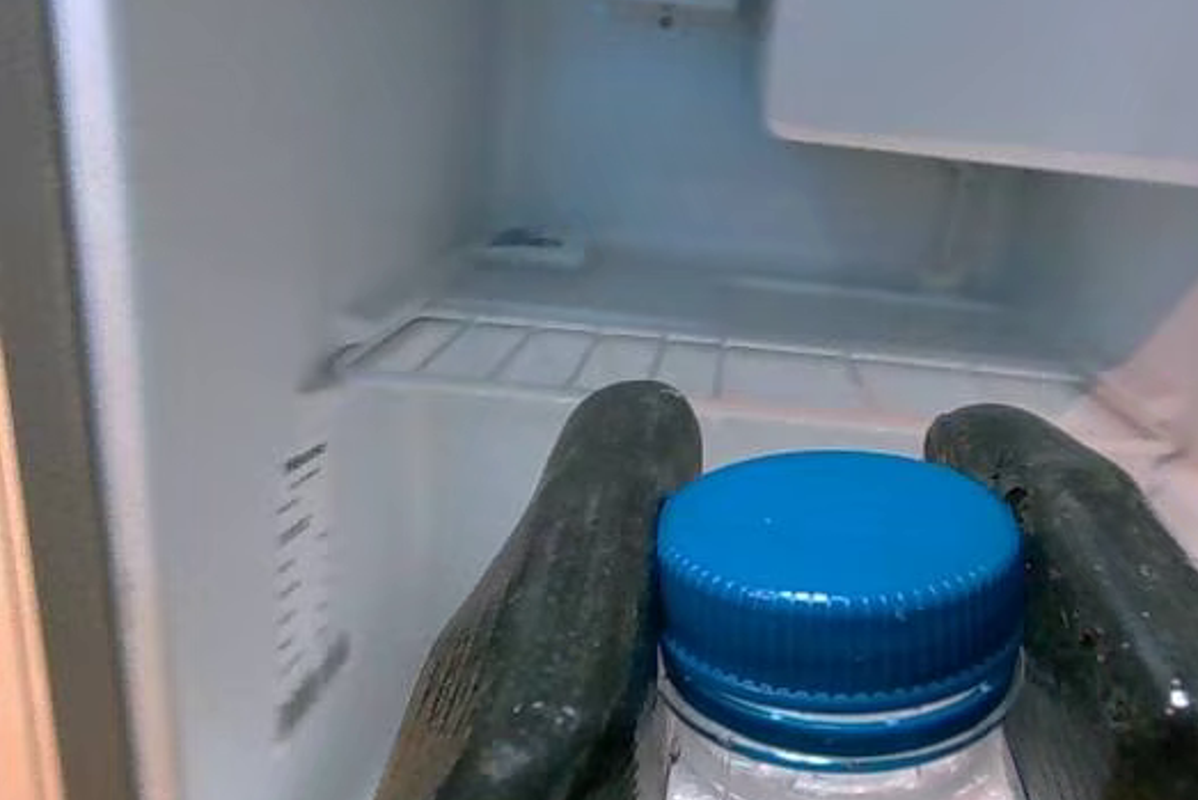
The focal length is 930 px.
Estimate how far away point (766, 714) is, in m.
0.064
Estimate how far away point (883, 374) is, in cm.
39.9
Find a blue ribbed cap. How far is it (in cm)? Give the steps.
Location: (839, 587)
Opposite edges: (663, 605), (1022, 605)
Size in the image = 1022 - 663 = 359 px
Real size ≈ 2.7 cm
Distance = focal length * real size / size in the image = 930 * 2.7 / 359 = 7.0 cm
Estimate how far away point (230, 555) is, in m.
0.315
